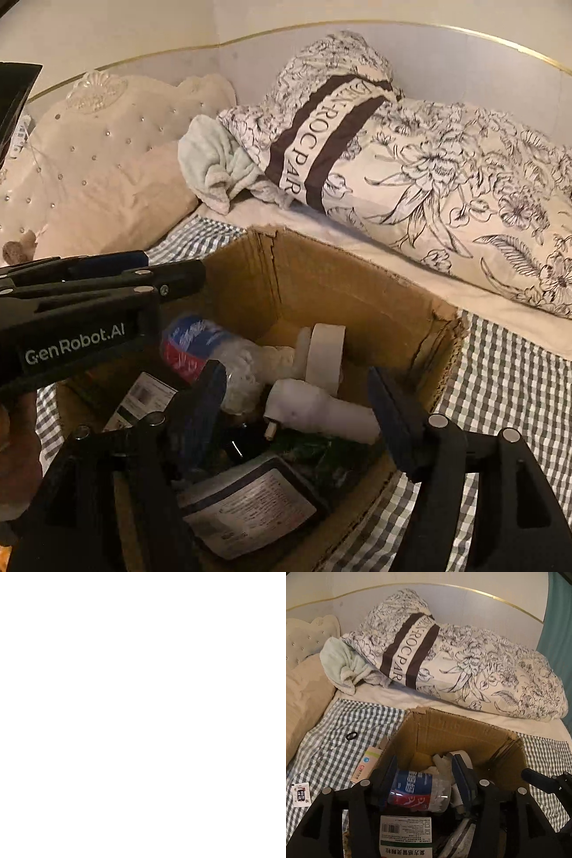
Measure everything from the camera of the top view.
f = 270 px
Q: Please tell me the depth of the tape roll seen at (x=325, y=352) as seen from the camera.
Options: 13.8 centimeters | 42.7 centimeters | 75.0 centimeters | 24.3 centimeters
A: 24.3 centimeters
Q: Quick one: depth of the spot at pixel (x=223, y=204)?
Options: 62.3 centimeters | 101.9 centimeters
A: 62.3 centimeters
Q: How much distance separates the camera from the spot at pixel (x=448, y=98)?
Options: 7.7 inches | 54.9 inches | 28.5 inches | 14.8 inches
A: 28.5 inches
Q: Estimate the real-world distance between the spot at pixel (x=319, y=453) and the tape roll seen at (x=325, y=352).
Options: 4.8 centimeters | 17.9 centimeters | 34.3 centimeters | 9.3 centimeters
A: 9.3 centimeters
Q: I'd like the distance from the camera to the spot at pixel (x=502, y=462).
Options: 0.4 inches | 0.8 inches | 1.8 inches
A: 1.8 inches
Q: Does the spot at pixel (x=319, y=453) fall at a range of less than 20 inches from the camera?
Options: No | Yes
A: Yes
